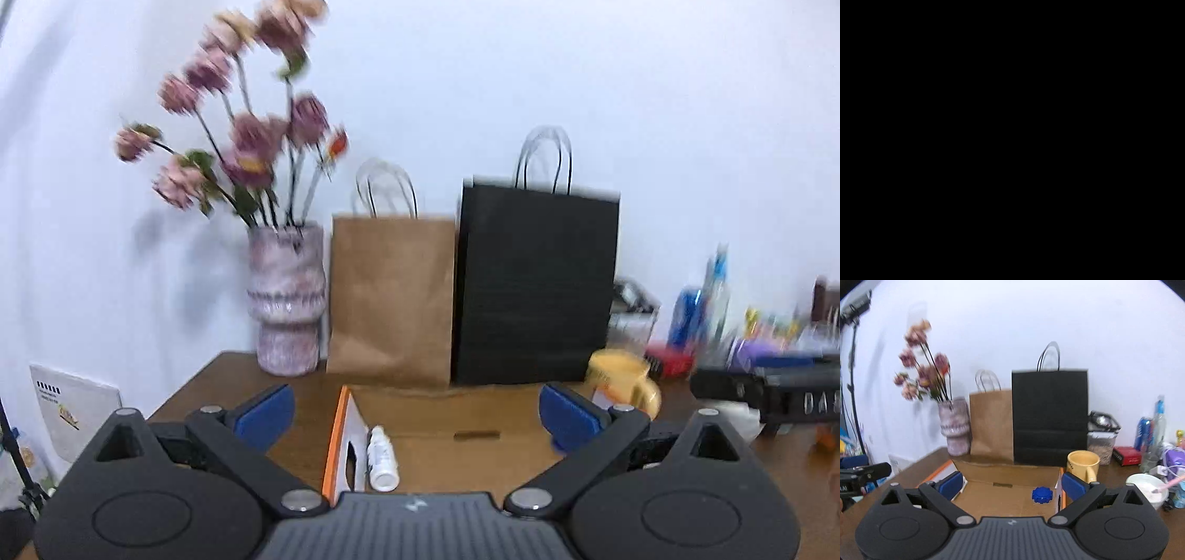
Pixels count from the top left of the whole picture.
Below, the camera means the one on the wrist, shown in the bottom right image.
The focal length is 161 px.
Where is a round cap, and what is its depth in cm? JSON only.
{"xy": [1042, 495], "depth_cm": 37.9}
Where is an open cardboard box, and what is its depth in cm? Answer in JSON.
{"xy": [1003, 495], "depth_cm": 40.8}
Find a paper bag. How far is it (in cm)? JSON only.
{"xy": [991, 426], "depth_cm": 63.3}
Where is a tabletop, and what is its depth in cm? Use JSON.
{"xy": [1114, 473], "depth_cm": 44.8}
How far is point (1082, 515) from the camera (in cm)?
6.1
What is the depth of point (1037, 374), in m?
0.486
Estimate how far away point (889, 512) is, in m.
0.048
